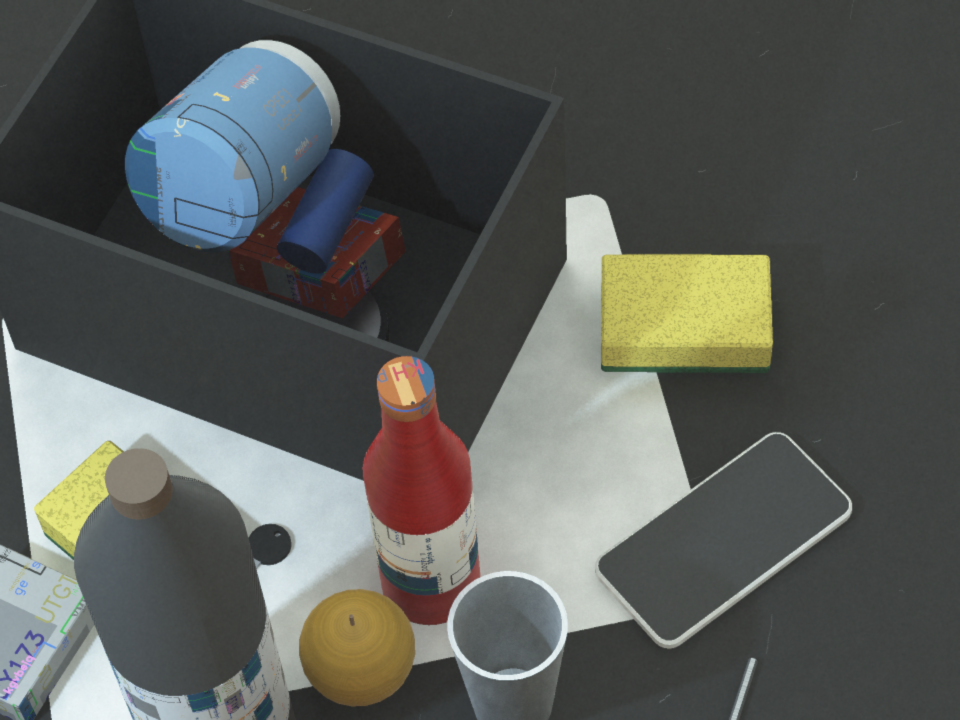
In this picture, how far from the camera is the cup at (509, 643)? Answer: 1.41 m
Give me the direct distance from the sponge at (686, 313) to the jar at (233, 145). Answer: 0.31 m
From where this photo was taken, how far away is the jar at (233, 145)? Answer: 1.41 m
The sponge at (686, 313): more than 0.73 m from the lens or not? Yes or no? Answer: yes
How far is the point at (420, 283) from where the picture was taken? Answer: 1.58 m
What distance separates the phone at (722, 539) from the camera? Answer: 1.47 m
